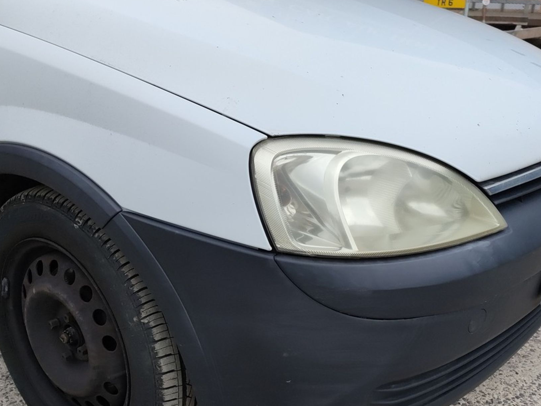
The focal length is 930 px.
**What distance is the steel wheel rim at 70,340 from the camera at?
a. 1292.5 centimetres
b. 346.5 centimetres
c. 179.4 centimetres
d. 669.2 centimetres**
c. 179.4 centimetres

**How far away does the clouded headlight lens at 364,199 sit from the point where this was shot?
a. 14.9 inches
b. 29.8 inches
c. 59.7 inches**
c. 59.7 inches

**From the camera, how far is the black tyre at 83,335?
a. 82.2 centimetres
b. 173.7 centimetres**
b. 173.7 centimetres

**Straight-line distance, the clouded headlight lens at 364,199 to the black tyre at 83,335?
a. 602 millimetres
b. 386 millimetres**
a. 602 millimetres

